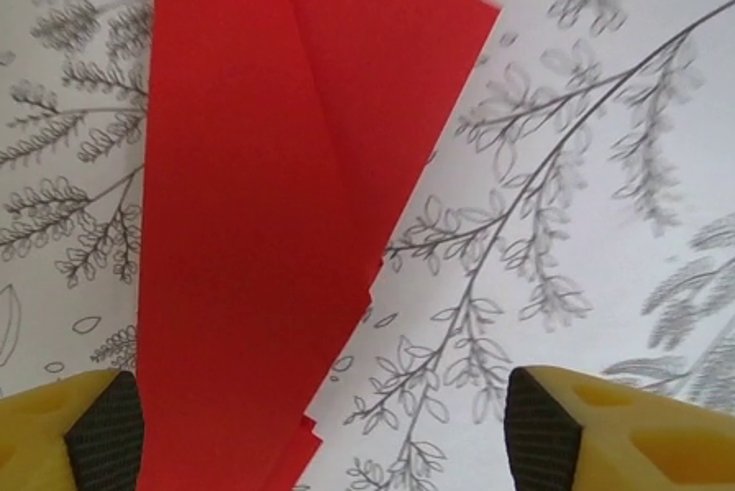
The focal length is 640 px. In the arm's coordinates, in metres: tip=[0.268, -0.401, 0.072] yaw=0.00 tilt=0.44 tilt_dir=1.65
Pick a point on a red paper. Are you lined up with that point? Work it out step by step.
Red paper: pixel (314, 58)
Where the gripper would land: (329, 311)
Offset right in the image ~ -0.002 m
Offset up in the image ~ 0.057 m
Image right, in the arm's axes = (cos(yaw), sin(yaw)) = (cos(0.00), sin(0.00)) = (1.000, 0.000)
Image up, in the arm's axes = (-sin(yaw), cos(yaw)) = (0.000, 1.000)
Move = offset right * image right + offset up * image up = -0.002 * (1.000, 0.000) + 0.057 * (0.000, 1.000) = (-0.002, 0.057) m
Goal = tip + move = (0.268, -0.401) + (-0.002, 0.057) = (0.266, -0.344) m
Length of the move = sqrt((-0.002)**2 + 0.057**2) = 0.057 m
Lined up (within 0.02 m)? 0.057 >= 0.02, so no
